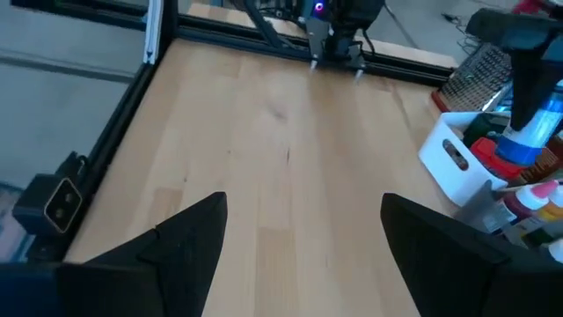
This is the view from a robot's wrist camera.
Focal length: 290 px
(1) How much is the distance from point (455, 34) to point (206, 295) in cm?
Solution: 438.4cm.
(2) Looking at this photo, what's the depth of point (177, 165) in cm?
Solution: 38.0cm.
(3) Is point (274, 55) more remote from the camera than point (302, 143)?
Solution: Yep.
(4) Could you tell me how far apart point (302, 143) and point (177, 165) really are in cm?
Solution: 19.2cm.
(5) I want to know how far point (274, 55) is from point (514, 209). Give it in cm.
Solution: 49.4cm.
